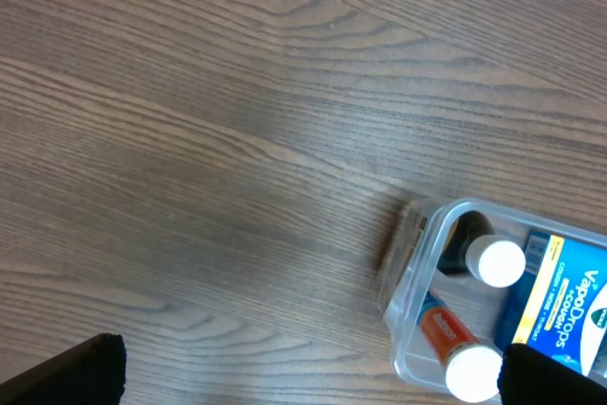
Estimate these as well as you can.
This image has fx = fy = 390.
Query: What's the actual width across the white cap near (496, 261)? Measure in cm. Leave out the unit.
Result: 3.4
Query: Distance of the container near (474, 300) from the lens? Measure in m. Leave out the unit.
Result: 0.366
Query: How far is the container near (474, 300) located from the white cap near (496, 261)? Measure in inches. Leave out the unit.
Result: 5.7
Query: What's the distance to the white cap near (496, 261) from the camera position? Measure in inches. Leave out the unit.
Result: 9.3
